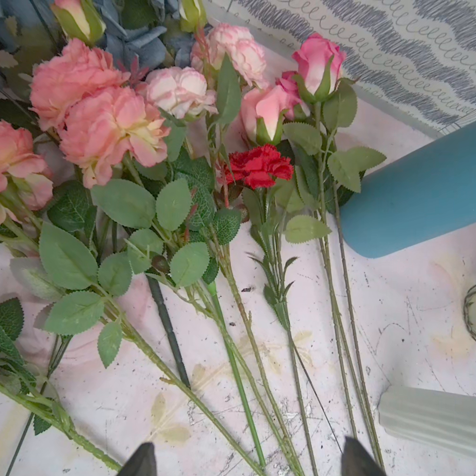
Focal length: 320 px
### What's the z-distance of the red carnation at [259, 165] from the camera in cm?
30.9 cm.

